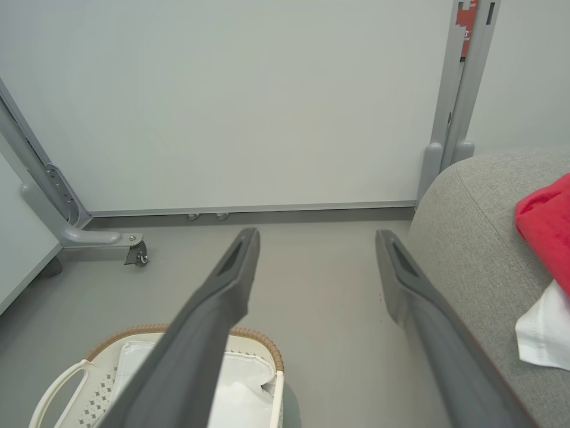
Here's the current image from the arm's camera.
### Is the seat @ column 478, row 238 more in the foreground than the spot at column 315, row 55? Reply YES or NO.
YES

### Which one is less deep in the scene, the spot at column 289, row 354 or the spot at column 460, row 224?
The spot at column 460, row 224

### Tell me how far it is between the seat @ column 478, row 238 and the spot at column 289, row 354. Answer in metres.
0.399 m

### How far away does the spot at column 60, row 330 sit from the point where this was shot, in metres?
0.664 m

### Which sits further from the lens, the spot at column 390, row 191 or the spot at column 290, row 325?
The spot at column 390, row 191

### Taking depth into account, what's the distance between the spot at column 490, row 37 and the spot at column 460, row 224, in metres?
0.430 m

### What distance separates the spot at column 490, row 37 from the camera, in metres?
0.508 m

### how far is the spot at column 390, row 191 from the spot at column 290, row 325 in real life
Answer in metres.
0.404 m

